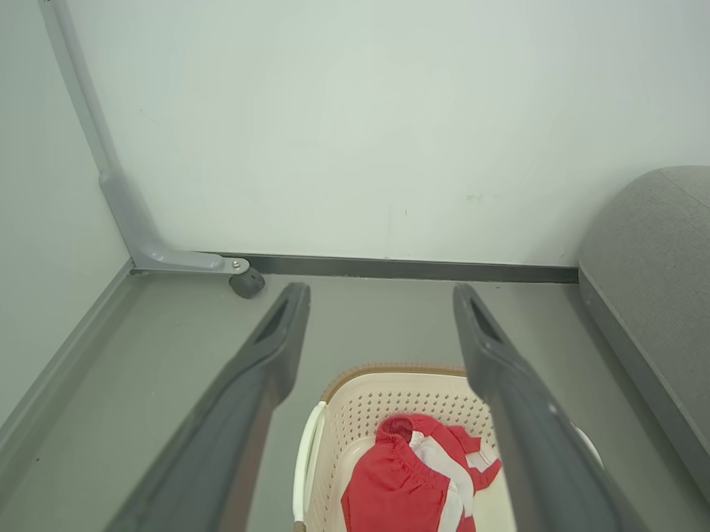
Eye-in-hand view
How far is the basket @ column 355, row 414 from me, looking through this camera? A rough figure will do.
45 cm or so.

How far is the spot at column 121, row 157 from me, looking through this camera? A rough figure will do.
59 cm or so.

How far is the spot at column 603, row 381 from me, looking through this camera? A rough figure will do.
58 cm or so.

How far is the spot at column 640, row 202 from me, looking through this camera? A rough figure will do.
54 cm or so.

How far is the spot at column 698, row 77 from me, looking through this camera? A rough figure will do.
51 cm or so.

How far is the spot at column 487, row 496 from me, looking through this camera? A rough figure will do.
43 cm or so.

